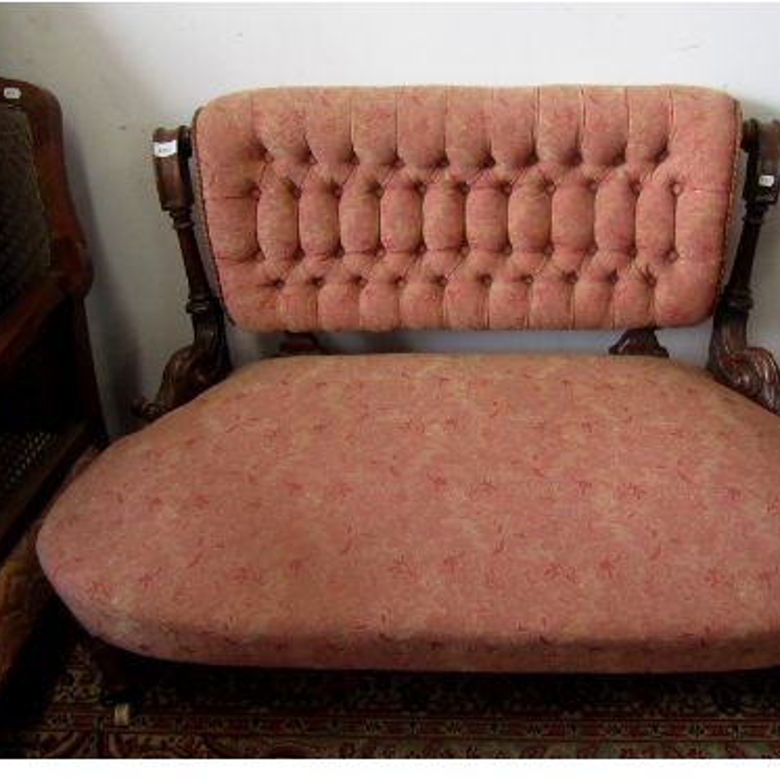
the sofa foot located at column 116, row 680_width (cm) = 5
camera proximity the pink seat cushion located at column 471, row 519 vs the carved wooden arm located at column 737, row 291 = pink seat cushion
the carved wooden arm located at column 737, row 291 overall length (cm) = 42
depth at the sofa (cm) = 161
